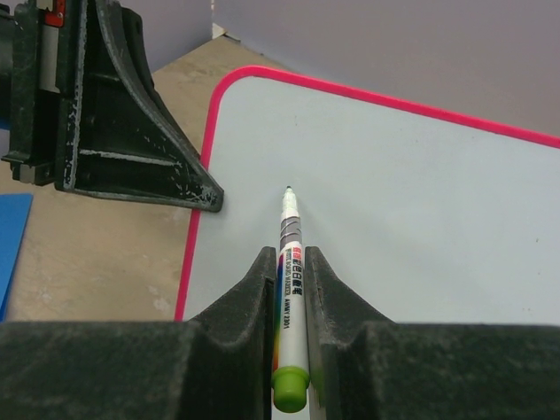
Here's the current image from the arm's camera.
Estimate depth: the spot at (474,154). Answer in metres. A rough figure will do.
0.22 m
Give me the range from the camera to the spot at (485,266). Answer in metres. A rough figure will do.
0.23 m
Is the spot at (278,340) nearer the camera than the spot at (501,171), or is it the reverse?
the spot at (278,340)
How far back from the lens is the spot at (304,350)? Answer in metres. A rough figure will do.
0.10 m
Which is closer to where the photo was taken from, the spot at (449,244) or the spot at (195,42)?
the spot at (449,244)
